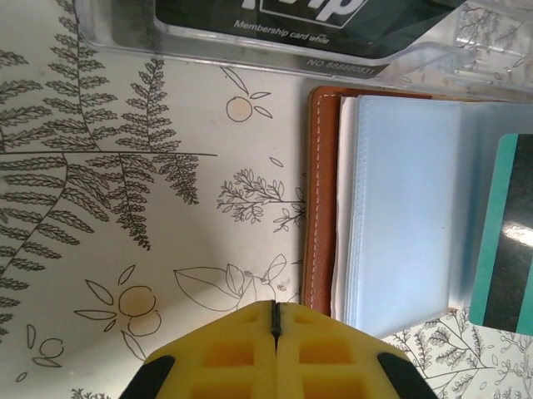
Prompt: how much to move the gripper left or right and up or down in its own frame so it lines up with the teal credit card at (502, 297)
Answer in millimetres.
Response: 98 mm to the right, 26 mm down

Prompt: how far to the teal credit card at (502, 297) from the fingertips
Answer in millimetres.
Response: 108 mm

